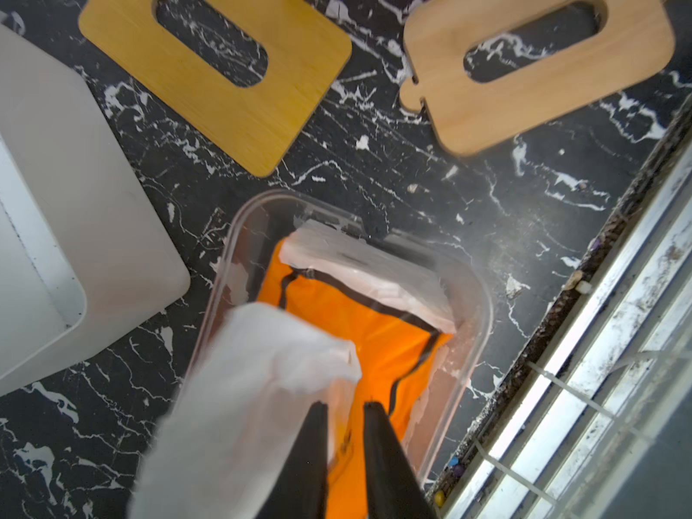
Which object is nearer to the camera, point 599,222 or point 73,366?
point 599,222

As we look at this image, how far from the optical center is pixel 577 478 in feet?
0.721

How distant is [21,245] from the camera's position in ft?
0.825

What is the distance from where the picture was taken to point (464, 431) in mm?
225

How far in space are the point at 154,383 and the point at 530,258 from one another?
12.43 inches

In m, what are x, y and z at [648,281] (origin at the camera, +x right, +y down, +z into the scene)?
(0.221, 0.015, 0.211)

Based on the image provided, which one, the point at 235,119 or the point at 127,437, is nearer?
the point at 235,119

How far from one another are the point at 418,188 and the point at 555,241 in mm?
107

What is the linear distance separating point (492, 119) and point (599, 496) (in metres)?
0.275

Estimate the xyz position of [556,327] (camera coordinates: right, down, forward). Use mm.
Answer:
(167, 50, 229)

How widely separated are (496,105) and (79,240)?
27.8 cm

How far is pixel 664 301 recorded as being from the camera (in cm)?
20.9

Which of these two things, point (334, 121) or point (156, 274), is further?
point (334, 121)

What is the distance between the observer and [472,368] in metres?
0.223

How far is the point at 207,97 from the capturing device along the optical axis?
229mm

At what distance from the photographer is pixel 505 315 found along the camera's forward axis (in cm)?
21.9

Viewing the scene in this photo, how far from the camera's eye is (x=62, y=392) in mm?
253
